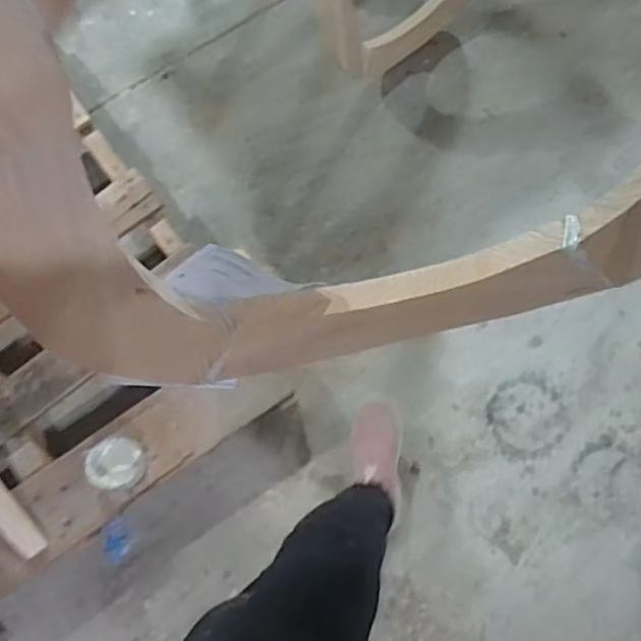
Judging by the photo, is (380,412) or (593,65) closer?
(380,412)

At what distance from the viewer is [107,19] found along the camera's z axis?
1458 mm

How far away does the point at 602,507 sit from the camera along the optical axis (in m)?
1.17

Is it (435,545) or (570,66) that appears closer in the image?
(435,545)

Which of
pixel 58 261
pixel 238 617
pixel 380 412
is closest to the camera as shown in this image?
pixel 58 261

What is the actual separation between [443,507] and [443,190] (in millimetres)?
648

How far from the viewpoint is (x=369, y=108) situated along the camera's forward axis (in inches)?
54.40

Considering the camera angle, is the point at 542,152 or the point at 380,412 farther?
the point at 542,152

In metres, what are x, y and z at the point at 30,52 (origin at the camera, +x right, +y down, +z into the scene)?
(-0.121, -0.111, 0.262)

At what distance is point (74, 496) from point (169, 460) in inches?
6.62

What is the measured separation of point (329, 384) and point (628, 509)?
595 mm

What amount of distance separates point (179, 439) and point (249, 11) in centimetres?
101.4

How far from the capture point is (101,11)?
1.46 m

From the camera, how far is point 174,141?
138.5 cm

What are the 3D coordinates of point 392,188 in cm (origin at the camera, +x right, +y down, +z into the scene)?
(15.2, -27.9, 133.6)

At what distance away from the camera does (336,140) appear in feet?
4.45

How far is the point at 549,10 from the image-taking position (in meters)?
1.44

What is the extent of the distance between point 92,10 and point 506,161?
1003 millimetres

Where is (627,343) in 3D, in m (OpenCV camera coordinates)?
(0.598, 0.045, 1.231)

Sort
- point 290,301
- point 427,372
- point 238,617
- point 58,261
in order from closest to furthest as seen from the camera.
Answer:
point 58,261, point 290,301, point 238,617, point 427,372

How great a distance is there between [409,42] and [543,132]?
359mm

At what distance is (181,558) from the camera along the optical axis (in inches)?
45.11

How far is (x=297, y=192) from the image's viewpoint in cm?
131.6
